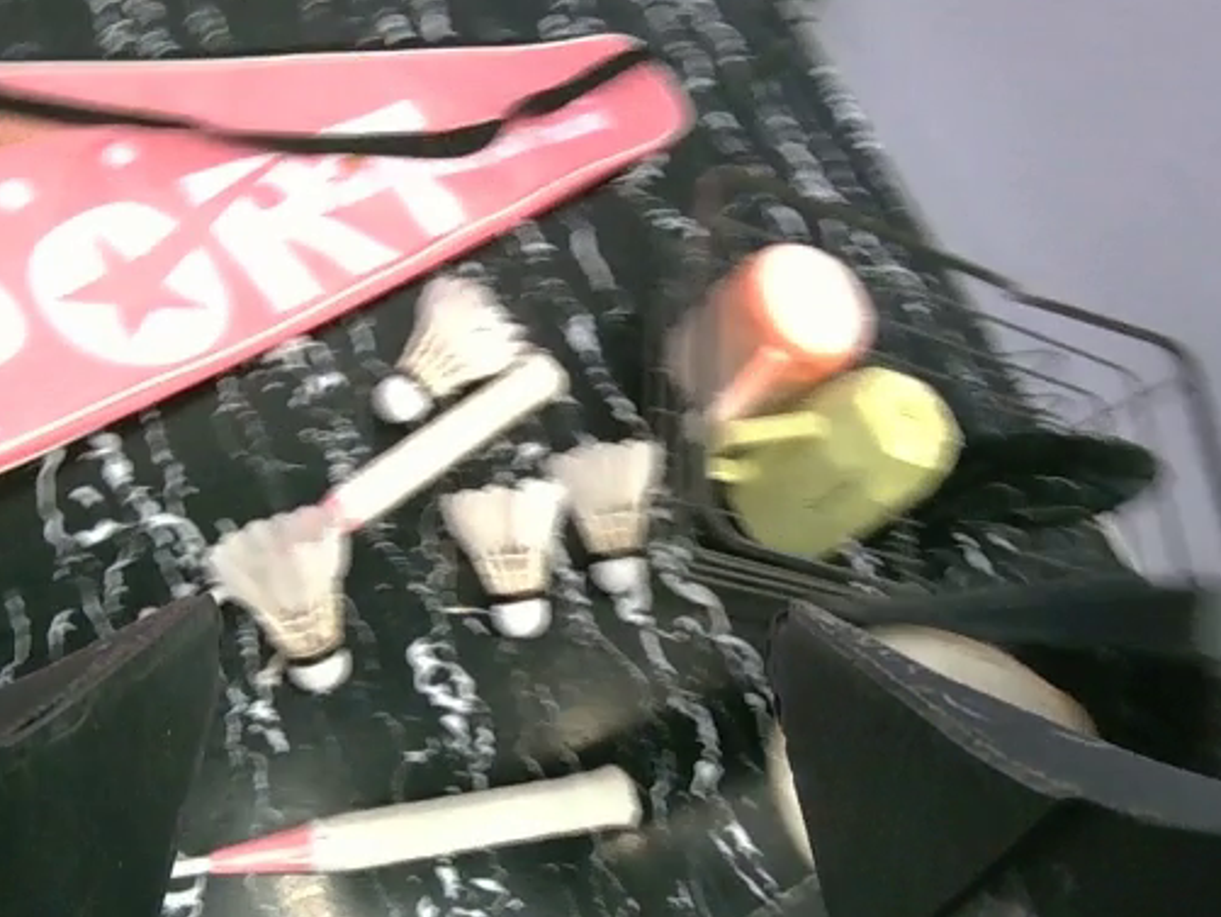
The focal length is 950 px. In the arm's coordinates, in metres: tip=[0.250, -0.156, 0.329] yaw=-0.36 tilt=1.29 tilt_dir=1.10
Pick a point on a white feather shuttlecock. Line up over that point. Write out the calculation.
White feather shuttlecock: at (611, 477)
Spot straight below the gripper: (235, 802)
Error right in the picture ≈ 0.177 m
Error up in the picture ≈ 0.176 m
Picture right, in the arm's axes = (cos(yaw), sin(yaw)) = (cos(-0.36), sin(-0.36)) = (0.936, -0.352)
Picture up, in the arm's axes = (-sin(yaw), cos(yaw)) = (0.352, 0.936)
Move = error right · picture right + error up · picture up = 0.177 · (0.936, -0.352) + 0.176 · (0.352, 0.936) = (0.228, 0.102) m
New position = tip + move = (0.250, -0.156) + (0.228, 0.102) = (0.478, -0.054) m
Distance to move = √(0.228² + 0.102²) = 0.250 m
Lined up before the move (within 0.02 m)? 0.250 ≥ 0.02, so no
